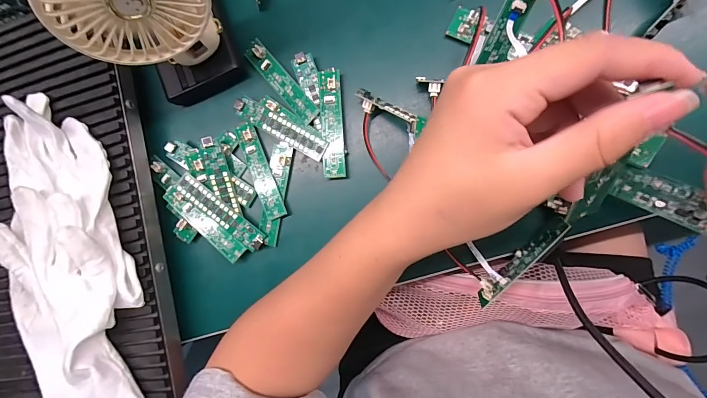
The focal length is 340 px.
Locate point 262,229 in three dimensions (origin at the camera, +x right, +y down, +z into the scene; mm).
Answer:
(-75, 25, 285)

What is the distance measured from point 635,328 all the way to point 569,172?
0.302m

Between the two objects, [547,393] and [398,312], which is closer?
[547,393]

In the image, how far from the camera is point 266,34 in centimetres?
28.5

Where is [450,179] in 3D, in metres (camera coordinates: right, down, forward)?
(0.039, -0.008, 0.138)

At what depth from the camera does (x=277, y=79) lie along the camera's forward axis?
0.914ft

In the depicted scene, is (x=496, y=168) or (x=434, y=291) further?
(x=434, y=291)

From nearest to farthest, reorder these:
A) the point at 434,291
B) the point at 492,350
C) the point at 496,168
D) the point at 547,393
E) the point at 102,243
the point at 496,168 → the point at 547,393 → the point at 102,243 → the point at 492,350 → the point at 434,291

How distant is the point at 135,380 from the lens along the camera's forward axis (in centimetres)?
26.5

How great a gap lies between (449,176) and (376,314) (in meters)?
0.253

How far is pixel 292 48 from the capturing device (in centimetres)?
28.3

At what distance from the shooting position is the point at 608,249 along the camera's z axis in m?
0.367

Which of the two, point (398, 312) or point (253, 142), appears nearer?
point (253, 142)

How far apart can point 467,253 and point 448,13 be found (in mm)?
182

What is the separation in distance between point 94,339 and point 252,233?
135mm

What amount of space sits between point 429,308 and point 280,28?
28.1cm

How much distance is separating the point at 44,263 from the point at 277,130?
19.6 centimetres

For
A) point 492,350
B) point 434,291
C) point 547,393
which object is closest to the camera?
point 547,393

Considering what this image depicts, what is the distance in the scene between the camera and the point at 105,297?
0.248m

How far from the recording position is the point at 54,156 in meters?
0.267

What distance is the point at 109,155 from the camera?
0.269m

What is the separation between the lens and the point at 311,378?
9.40 inches

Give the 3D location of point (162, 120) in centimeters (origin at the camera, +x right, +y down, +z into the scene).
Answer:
(-16.7, -6.9, 30.2)
